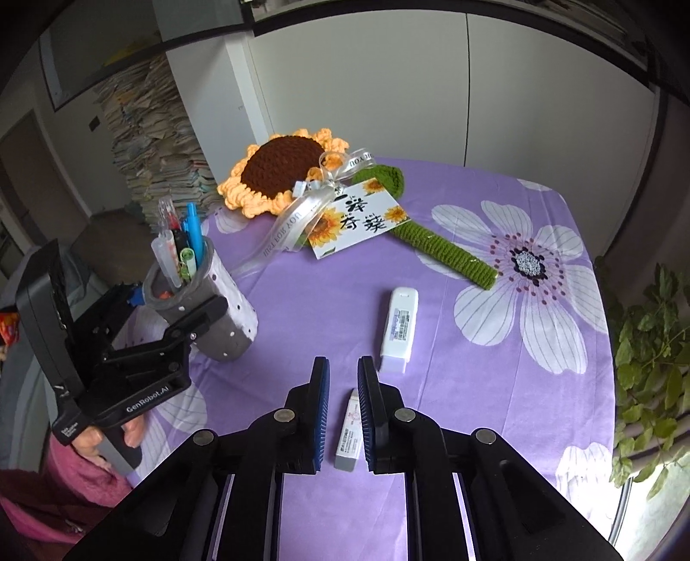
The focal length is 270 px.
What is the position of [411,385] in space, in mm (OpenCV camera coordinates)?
(54, 72, 198)

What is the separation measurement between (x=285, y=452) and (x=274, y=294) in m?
0.220

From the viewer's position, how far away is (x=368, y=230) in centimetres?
27.5

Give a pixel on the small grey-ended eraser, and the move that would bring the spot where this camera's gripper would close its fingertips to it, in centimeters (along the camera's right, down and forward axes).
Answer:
[349, 430], offset (0.4, 6.6, 5.3)

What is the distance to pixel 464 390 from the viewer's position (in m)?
0.187

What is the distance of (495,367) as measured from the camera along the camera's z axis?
0.193 meters

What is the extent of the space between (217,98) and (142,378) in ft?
2.416

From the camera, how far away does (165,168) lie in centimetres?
92.7

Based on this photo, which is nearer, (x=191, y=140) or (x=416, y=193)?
(x=416, y=193)

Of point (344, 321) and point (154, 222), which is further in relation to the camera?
point (154, 222)

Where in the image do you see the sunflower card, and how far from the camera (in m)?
[358, 219], 0.285 m

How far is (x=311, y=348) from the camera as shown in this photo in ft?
0.758

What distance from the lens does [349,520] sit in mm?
140

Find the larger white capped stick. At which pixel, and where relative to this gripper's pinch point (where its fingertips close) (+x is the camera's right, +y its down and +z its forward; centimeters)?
(398, 328), offset (4.4, -1.0, 8.3)

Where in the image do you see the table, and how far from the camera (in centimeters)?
[475, 388], 18.6 centimeters

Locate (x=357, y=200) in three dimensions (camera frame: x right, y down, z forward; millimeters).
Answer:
(17, -112, 300)

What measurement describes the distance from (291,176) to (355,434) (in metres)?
0.312

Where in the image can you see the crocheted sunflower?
(281, 168)

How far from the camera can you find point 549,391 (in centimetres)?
16.7

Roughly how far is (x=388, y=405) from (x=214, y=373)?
201mm

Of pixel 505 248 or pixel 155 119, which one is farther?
pixel 155 119

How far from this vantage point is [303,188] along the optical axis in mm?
310
